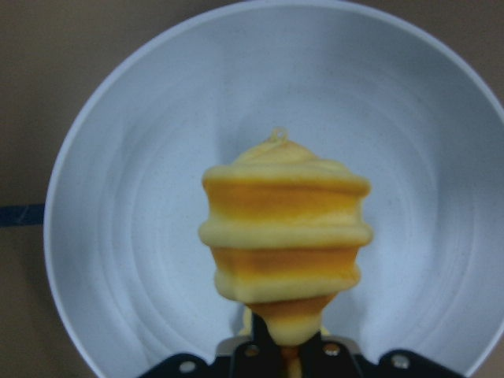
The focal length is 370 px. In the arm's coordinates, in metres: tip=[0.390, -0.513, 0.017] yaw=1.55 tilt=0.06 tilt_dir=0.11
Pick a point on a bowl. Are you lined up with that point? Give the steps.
Bowl: pixel (365, 90)
Spot straight below the gripper: (277, 297)
Gap right in the image ≈ 0.039 m
Gap up in the image ≈ 0.098 m
Image right, in the arm's axes = (cos(yaw), sin(yaw)) = (cos(1.55), sin(1.55)) = (0.021, 1.000)
Image up, in the arm's axes = (-sin(yaw), cos(yaw)) = (-1.000, 0.021)
Move = gap right × image right + gap up × image up = 0.039 × (0.021, 1.000) + 0.098 × (-1.000, 0.021) = (-0.097, 0.041) m
New position = tip + move = (0.390, -0.513) + (-0.097, 0.041) = (0.293, -0.472) m
Distance to move = √((-0.097)² + 0.041²) = 0.105 m
Lined up (within 0.02 m)? 0.105 ≥ 0.02, so no
